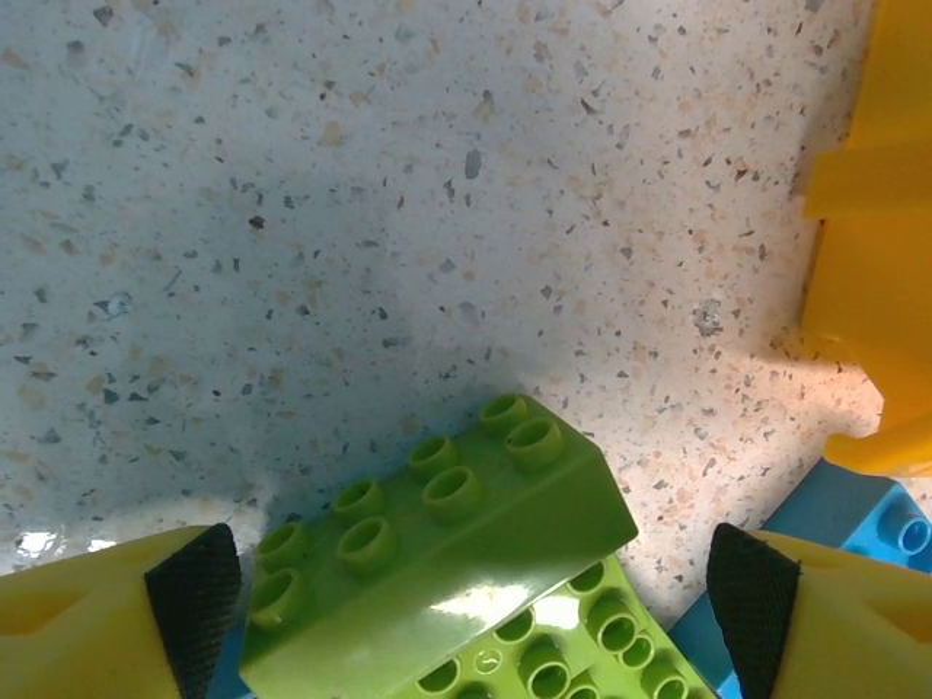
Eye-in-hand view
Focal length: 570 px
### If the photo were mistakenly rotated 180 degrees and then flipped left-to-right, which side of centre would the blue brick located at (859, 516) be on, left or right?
right

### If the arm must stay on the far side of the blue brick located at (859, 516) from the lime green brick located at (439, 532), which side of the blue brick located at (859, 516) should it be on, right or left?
right

